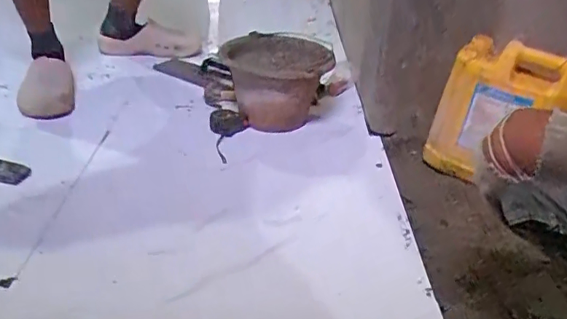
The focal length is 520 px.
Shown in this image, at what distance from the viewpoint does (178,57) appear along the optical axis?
1.45m

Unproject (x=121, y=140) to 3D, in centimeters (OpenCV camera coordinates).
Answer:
(-35.9, -4.3, 114.9)

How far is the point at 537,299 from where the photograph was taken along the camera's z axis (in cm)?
79.6

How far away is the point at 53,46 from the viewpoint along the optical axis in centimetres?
122.7

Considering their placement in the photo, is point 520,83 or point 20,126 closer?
point 520,83

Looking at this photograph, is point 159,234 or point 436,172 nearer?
point 159,234

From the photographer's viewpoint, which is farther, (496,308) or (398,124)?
(398,124)

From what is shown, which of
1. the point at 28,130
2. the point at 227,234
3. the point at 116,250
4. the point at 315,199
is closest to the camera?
the point at 116,250

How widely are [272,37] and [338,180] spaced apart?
387 millimetres

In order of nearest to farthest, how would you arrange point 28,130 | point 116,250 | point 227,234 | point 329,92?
point 116,250
point 227,234
point 28,130
point 329,92

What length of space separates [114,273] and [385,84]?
698 mm

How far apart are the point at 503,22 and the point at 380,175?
1.310 feet

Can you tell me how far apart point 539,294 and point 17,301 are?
2.507 feet

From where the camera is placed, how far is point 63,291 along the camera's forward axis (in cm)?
70.5

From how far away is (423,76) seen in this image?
1.14 m

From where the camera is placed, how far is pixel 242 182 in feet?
3.39

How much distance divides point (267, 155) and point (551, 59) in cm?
57.5

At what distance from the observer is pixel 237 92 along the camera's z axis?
1.03m

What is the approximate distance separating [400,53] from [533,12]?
28.1 cm

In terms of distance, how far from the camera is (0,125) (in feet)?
3.51

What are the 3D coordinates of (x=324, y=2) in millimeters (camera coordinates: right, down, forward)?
(160, -610, 2015)

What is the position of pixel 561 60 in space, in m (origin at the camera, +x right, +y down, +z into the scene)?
(0.512, -0.182, 0.955)

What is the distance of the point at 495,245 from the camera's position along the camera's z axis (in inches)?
37.41
